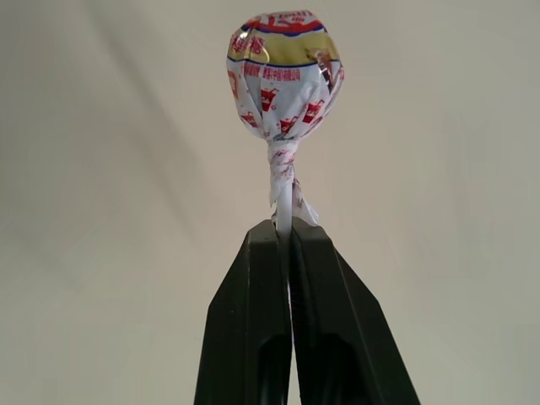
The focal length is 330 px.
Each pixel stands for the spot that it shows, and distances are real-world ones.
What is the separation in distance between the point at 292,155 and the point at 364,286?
4.6 centimetres

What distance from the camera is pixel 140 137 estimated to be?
0.162 meters

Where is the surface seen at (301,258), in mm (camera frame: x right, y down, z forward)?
(8, 13, 75)

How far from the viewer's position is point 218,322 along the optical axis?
2.49 inches

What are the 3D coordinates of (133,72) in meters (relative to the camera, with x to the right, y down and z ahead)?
(-0.064, -0.064, 0.160)

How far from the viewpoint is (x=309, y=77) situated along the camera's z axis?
0.298ft

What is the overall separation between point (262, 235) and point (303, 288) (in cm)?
1.9

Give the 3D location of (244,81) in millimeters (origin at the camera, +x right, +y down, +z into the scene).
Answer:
(-6, -35, 94)

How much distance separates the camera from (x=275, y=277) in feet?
0.222

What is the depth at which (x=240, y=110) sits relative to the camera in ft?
0.321

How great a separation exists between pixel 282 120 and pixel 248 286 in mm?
50

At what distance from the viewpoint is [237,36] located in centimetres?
9.5

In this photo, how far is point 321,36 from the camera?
93 millimetres

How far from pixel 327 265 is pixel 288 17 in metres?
0.071

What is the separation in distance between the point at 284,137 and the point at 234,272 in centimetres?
4.4

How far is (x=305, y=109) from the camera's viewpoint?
93 millimetres

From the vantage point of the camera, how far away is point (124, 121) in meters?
0.161

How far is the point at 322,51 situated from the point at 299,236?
5.2cm
